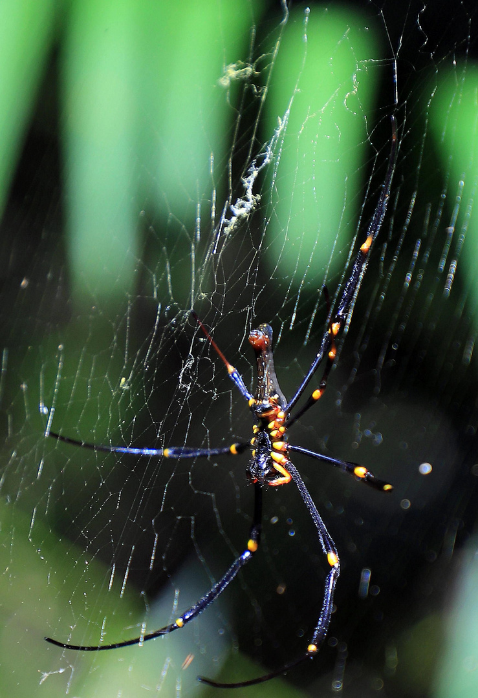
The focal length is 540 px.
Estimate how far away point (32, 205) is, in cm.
13.2
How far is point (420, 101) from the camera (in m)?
0.118
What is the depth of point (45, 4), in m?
0.087
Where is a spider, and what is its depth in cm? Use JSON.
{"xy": [271, 452], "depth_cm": 11.9}
